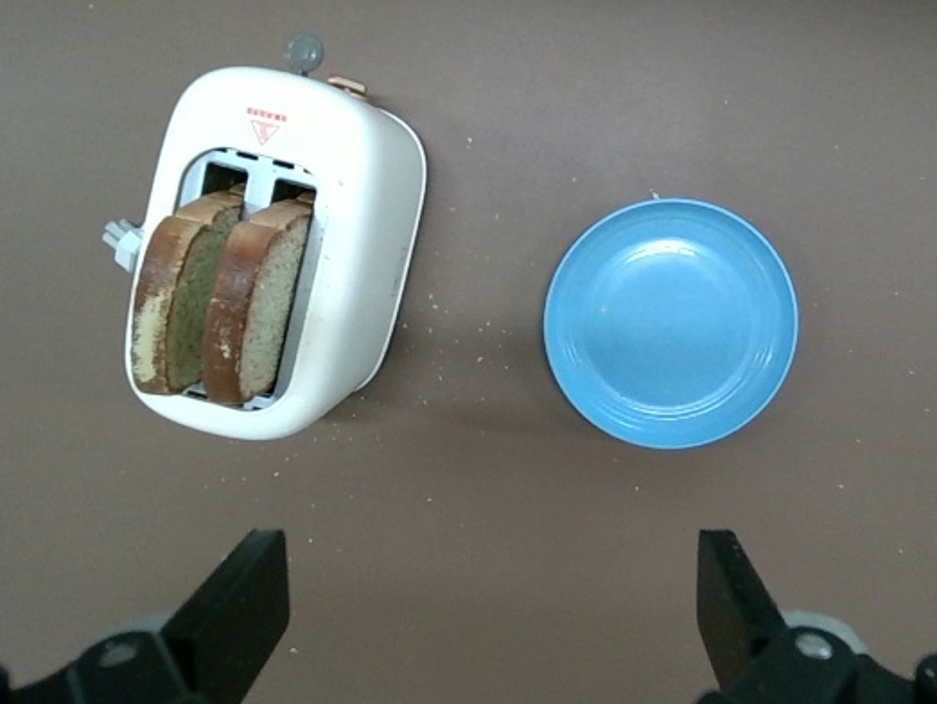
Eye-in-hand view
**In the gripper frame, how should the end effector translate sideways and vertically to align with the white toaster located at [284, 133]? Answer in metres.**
left by 0.137 m, up by 0.126 m

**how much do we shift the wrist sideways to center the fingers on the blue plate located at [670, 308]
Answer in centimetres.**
right by 11.5 cm

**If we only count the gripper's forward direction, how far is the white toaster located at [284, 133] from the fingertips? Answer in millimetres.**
about 247 mm

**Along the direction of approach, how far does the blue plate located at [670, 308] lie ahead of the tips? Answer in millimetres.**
about 399 mm

